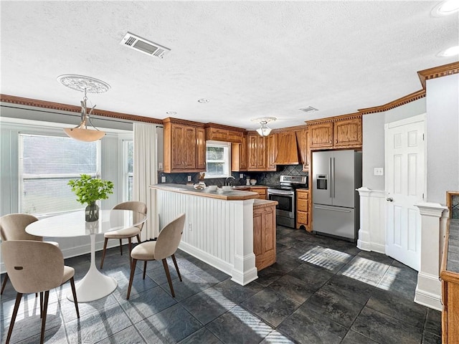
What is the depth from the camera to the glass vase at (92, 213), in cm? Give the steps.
Opposite edges: (92, 201), (92, 222)
True size across the view: about 23.8 cm
Size in pixels = 222 - 201 = 21 px
Focal length: about 220 px
Depth = focal length * true size / size in pixels = 220 * 23.8 / 21 = 249.3 cm
